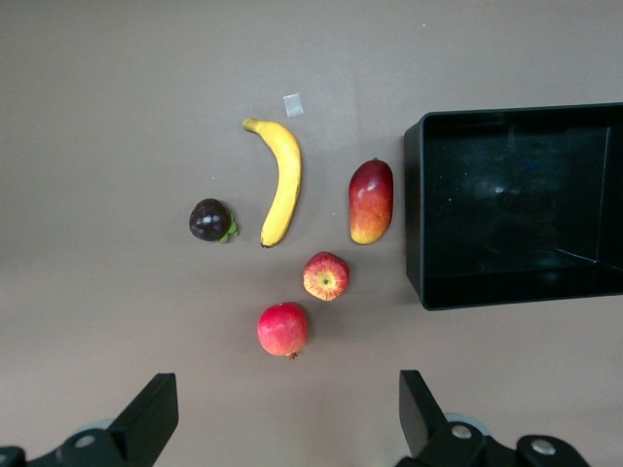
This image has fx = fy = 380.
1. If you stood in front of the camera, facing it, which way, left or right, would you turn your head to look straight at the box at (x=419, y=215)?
left
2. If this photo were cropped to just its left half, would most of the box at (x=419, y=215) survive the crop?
no
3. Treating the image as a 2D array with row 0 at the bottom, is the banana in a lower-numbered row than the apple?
no
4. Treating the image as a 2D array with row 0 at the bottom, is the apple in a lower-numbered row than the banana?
yes
